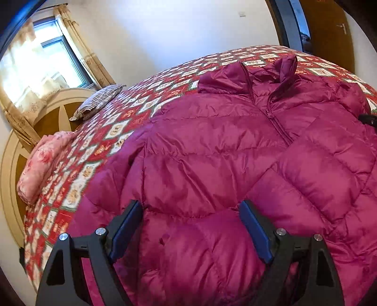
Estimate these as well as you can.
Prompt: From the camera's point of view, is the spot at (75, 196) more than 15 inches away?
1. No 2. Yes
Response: 1. No

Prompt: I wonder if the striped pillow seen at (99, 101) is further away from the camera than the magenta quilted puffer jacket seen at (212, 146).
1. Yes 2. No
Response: 1. Yes

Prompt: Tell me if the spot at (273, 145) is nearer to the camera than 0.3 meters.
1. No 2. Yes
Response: 2. Yes

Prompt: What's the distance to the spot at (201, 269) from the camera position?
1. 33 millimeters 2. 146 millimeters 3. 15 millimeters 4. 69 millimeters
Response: 4. 69 millimeters

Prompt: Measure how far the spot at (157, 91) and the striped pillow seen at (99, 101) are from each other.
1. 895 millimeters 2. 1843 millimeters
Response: 1. 895 millimeters

